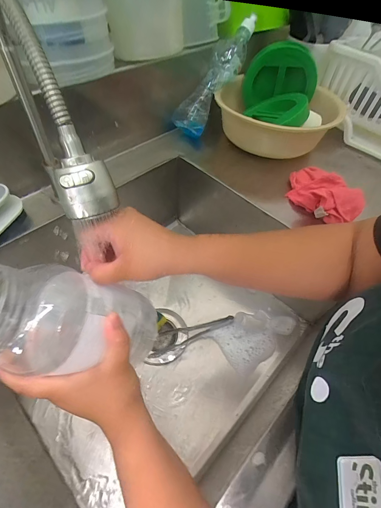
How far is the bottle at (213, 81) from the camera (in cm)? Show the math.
Edge pixels: (253, 13), (182, 132)
Real size ≈ 28.9 cm
Size in pixels = √((253 - 182)² + (132 - 13)²) = 139 px
Focal length ≈ 270 px
Distance = focal length · real size / size in pixels = 270 · 28.9 / 139 = 56.1 cm
